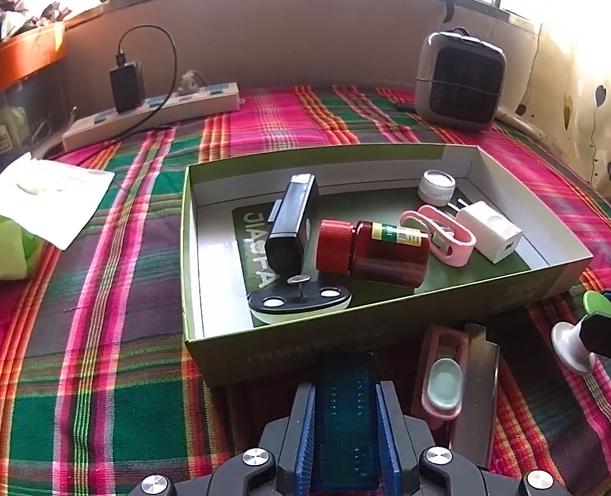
shallower of the green box at (213, 338) and the white charger at (489, 233)	the green box
the grey slab at (476, 399) distance to camera	0.12 m
measured depth of point (458, 89)	0.37 m
depth of the red-capped brown bottle at (375, 255)	0.16 m
range to the pink clip at (438, 236)	0.20 m
closer to viewer point (478, 445) vs point (101, 279)	point (478, 445)
shallower of point (466, 241) and point (193, 406)	point (193, 406)
